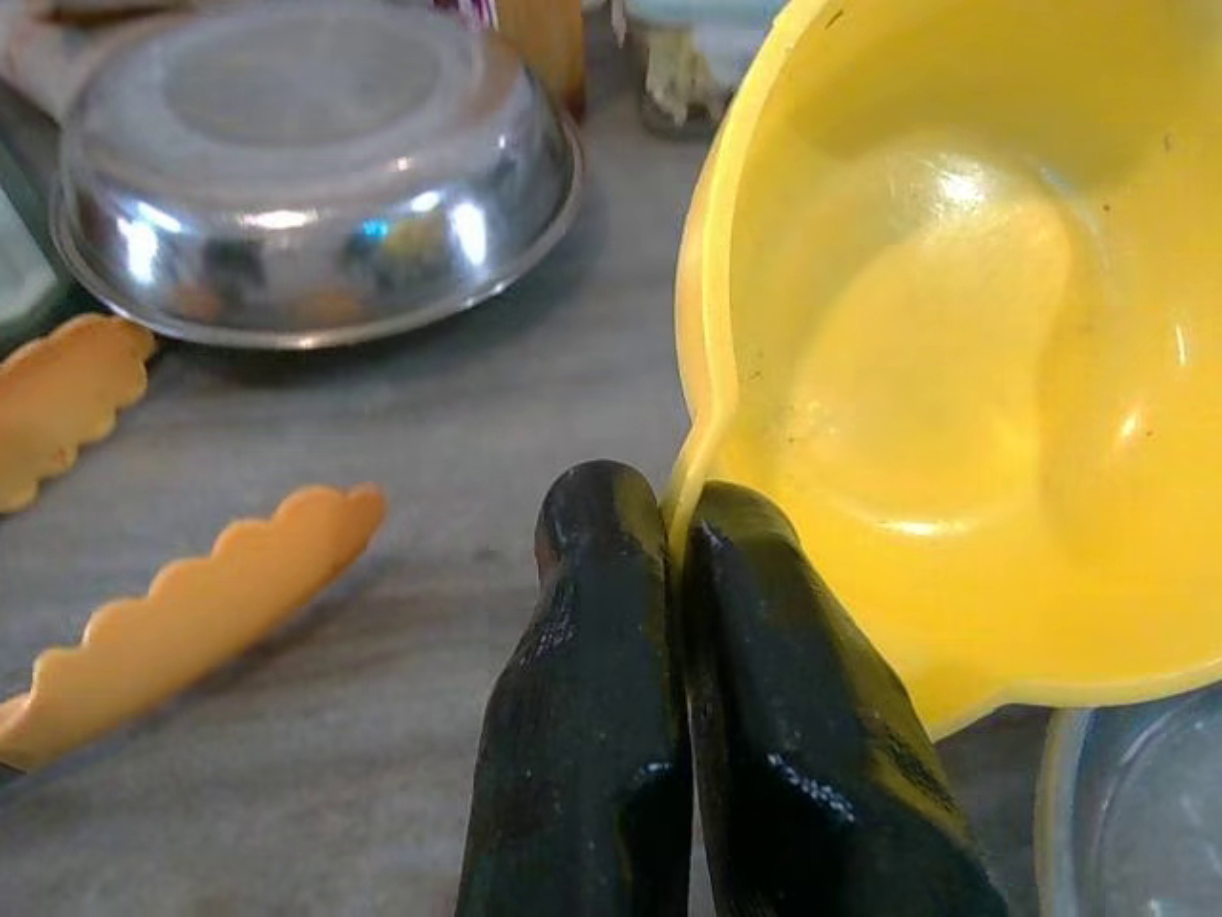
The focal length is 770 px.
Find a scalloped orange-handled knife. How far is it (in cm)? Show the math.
Position in the image: (149, 644)
Opposite edges: (155, 581), (212, 670)
Span in pixels = √((212 − 155)² + (670 − 581)²) = 106 px
Actual span ≈ 2.3 cm
Distance = focal length × actual span ÷ span in pixels = 770 × 2.3 ÷ 106 = 16.7 cm
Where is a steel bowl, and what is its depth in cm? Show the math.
Position in the image: (308, 172)
Opposite edges: (60, 174), (581, 174)
Span in pixels = 581 − 60 = 521 px
Actual span ≈ 17.1 cm
Distance = focal length × actual span ÷ span in pixels = 770 × 17.1 ÷ 521 = 25.3 cm
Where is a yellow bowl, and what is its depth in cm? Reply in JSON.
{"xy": [951, 256], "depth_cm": 14.8}
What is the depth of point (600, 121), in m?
0.348
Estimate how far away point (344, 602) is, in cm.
19.4
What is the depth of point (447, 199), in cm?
23.4
